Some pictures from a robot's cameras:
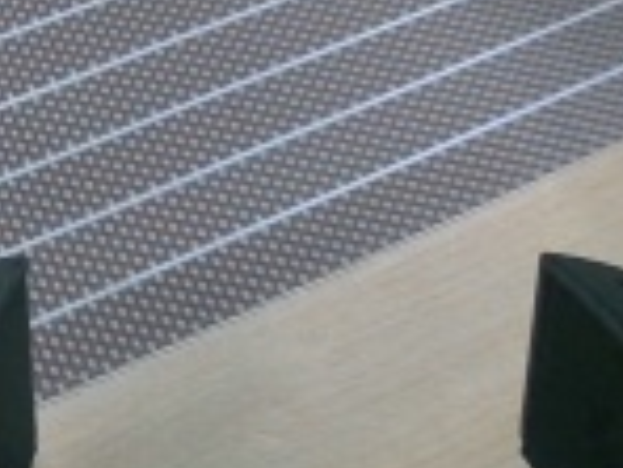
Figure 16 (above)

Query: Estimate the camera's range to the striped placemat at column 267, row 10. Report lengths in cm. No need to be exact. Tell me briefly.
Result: It's roughly 17 cm from the lens.
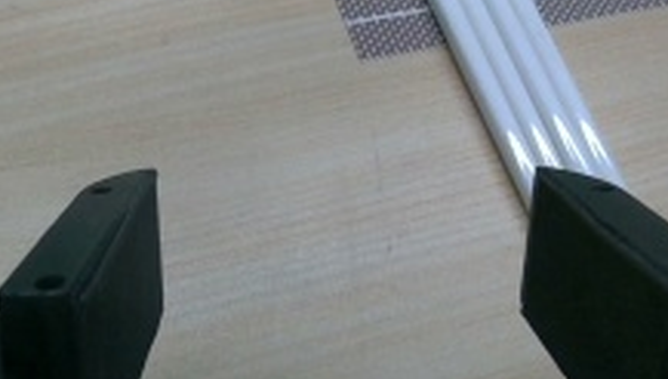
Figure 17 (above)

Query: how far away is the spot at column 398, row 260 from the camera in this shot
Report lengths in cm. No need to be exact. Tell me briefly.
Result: About 15 cm from the camera.
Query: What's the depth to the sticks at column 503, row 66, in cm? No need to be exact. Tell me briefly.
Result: Estimated at 18 cm.
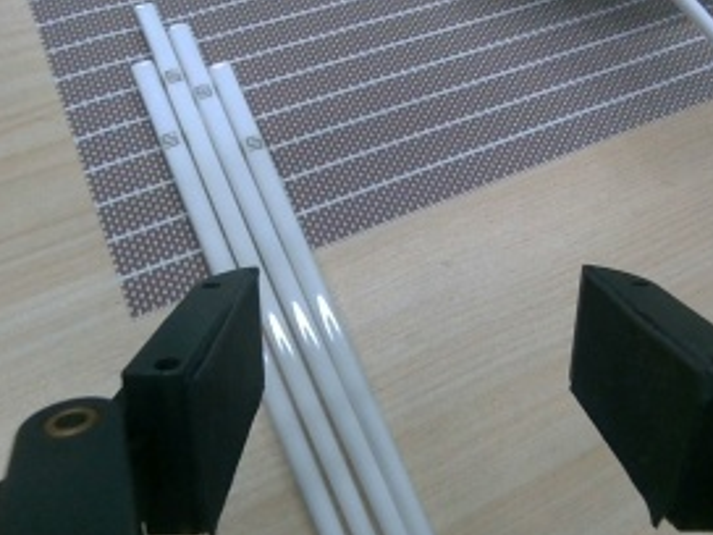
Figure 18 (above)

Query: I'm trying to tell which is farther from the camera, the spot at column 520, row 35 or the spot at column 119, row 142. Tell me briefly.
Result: The spot at column 520, row 35, by depth.
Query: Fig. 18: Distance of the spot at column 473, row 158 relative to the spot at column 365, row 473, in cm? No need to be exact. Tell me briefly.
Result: Roughly 10 cm.
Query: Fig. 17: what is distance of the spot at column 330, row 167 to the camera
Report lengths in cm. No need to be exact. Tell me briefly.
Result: Maybe 16 cm.
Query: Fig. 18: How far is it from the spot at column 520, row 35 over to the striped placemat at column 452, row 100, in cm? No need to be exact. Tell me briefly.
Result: Looks like 4 cm.
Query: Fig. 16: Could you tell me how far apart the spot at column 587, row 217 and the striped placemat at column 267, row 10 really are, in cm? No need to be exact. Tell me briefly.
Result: Somewhere around 7 cm.
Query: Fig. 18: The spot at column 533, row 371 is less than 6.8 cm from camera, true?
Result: No
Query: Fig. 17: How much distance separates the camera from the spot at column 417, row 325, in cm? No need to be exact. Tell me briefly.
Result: 15 cm or so.
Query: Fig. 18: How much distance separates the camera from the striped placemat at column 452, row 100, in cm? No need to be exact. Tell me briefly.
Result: I'd say 19 cm.
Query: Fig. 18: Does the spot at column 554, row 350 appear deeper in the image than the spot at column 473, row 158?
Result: No
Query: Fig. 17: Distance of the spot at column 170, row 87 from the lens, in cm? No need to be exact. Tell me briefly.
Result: Somewhere near 16 cm.
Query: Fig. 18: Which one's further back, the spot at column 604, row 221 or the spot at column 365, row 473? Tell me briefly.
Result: The farther one is the spot at column 604, row 221.
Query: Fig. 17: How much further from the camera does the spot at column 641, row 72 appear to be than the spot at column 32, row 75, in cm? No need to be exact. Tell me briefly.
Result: The spot at column 641, row 72 sits 3 cm further back.
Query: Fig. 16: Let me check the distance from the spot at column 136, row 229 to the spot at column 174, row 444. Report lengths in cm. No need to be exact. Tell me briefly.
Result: I'd say 4 cm.
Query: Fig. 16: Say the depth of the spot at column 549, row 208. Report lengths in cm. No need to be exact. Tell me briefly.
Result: That's 17 cm.
